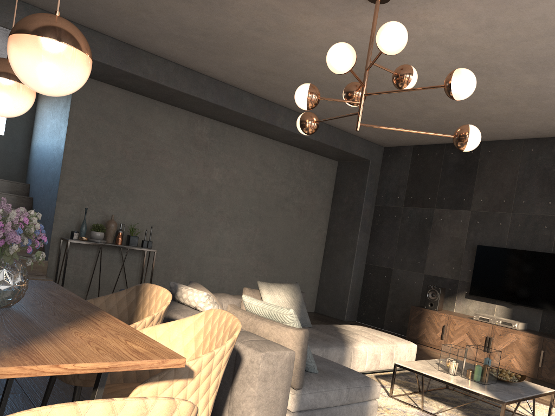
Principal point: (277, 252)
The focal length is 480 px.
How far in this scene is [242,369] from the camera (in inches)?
103

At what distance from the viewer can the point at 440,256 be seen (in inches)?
284

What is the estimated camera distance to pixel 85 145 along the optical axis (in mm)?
5792

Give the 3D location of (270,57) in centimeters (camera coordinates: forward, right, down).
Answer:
(500, -7, -203)

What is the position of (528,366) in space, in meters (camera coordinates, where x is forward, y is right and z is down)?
(5.64, 2.96, 1.35)

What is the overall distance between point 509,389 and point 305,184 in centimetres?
518

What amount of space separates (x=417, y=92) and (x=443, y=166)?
88.9 inches

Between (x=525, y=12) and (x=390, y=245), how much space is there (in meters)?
4.80

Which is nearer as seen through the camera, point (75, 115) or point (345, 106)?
point (75, 115)

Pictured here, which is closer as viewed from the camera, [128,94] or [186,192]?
[128,94]

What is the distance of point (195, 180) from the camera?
681 centimetres

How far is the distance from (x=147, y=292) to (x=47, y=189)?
415 centimetres

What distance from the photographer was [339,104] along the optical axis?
6227mm

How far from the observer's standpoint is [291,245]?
26.7 ft

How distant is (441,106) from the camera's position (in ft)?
18.7

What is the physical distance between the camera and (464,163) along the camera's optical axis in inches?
279

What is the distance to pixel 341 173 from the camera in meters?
8.52

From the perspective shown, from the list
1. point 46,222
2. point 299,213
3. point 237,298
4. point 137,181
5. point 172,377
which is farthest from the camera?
point 299,213

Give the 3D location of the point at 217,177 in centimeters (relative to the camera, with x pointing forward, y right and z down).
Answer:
(704, -88, -110)

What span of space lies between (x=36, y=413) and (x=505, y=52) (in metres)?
4.46

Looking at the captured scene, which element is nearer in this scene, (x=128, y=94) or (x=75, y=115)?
(x=75, y=115)

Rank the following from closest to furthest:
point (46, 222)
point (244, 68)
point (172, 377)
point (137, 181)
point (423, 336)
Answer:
point (172, 377) → point (244, 68) → point (46, 222) → point (137, 181) → point (423, 336)

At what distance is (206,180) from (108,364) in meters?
5.78
